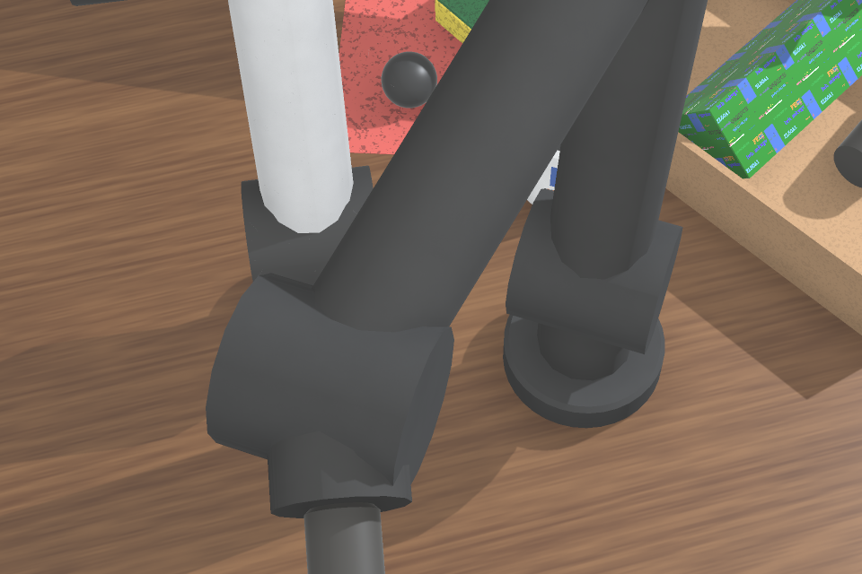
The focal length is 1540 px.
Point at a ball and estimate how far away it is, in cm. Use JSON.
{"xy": [409, 79], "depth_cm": 141.7}
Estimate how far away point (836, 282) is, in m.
1.300
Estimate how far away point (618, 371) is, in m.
1.269
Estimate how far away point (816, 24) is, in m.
1.376
